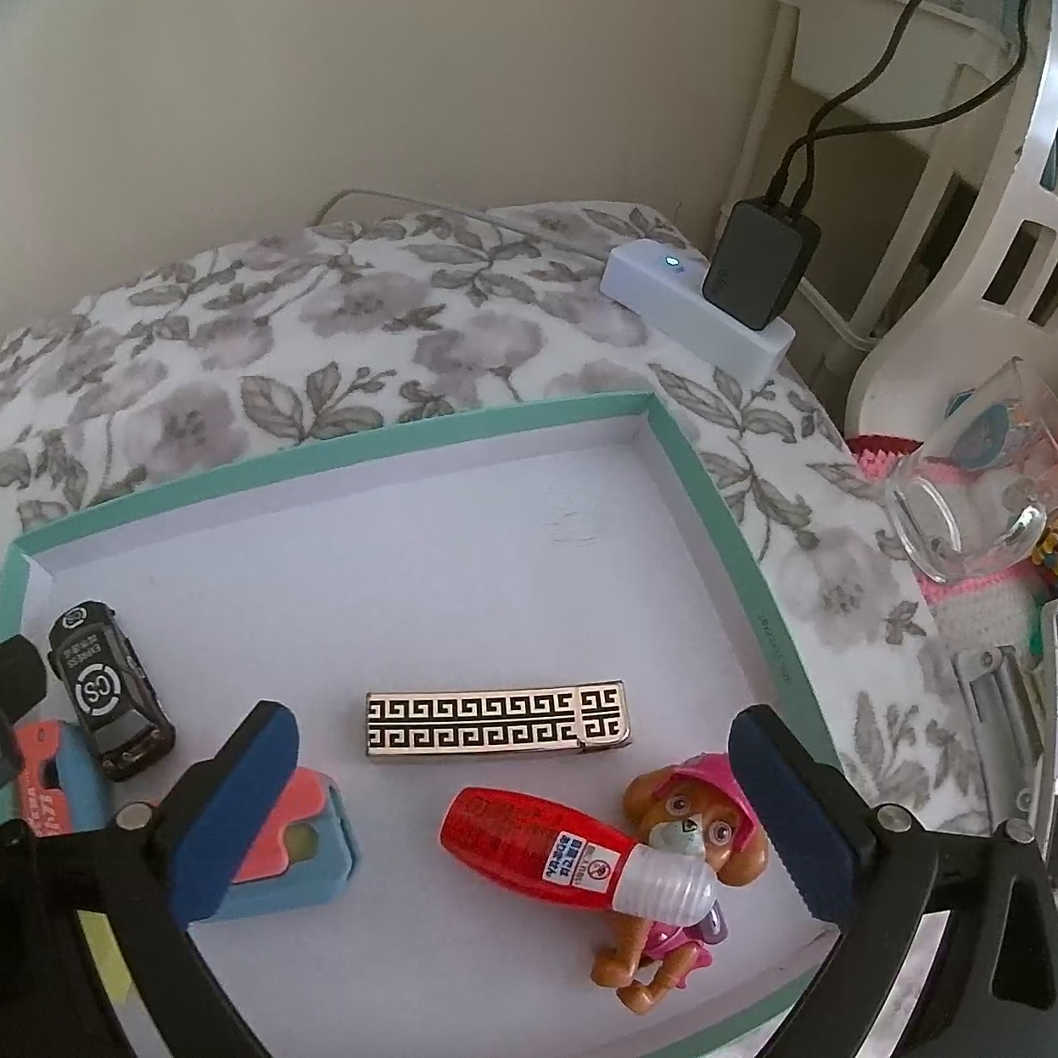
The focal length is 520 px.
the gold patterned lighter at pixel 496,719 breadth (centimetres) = 1.9
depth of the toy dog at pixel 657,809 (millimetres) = 133
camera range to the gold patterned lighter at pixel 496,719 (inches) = 6.0
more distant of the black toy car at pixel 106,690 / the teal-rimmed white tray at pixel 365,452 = teal-rimmed white tray
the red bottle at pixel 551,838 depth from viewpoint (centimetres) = 12.1
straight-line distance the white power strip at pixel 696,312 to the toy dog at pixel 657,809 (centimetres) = 25.2
